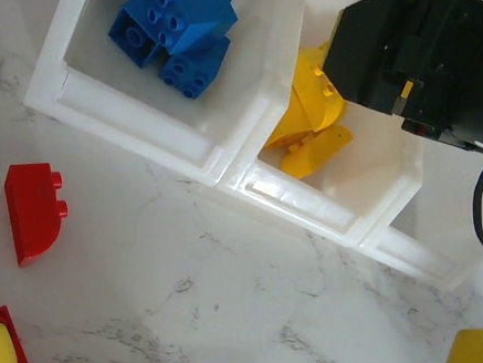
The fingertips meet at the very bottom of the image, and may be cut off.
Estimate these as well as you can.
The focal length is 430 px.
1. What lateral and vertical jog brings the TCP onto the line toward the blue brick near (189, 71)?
Left: 3.0 cm, up: 1.3 cm
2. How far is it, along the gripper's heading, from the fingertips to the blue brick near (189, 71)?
23.1 cm
